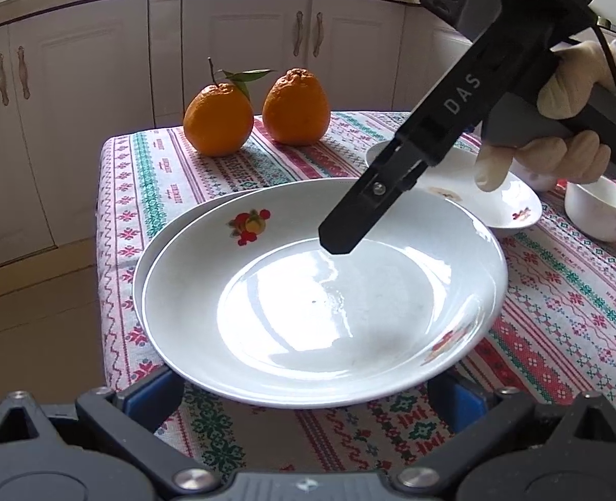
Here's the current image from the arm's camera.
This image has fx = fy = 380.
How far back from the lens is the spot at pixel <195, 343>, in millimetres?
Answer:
Estimated at 153 millimetres.
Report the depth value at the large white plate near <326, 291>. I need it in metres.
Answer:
It's 0.196 metres away.
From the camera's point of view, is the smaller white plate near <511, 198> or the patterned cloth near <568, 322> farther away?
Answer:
The smaller white plate is farther.
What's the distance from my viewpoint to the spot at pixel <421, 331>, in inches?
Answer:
It's 6.8 inches away.
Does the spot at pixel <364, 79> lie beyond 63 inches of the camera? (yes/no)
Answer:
No
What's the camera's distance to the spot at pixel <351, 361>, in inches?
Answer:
The spot at pixel <351, 361> sits about 6.6 inches away.
